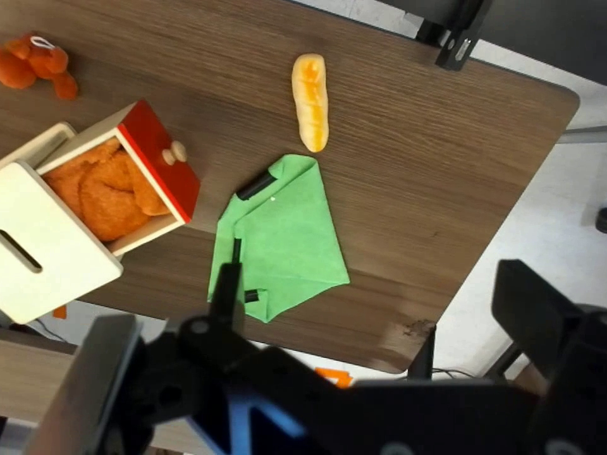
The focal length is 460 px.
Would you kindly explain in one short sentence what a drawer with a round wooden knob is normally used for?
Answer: It is normally used for storing things.
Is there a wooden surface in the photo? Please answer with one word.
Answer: Yes
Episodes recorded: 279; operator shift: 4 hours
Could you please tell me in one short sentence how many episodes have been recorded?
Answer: So far, 279 episodes have been recorded.
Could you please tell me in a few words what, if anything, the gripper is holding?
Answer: Nothing that can be seen
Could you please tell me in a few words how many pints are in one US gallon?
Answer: Eight pints
Which is the closer of the two, the pulled-out drawer at (x=152, y=146) or the surface at (x=146, y=391)?
Answer: surface at (x=146, y=391)
